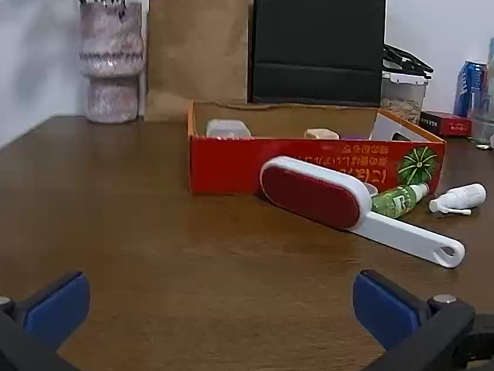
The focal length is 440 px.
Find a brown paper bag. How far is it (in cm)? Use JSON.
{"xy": [197, 34], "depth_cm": 83.6}
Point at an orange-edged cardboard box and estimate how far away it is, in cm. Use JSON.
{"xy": [385, 150], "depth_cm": 50.5}
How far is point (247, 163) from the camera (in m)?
0.50
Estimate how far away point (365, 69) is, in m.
0.80
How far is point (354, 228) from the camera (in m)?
0.42
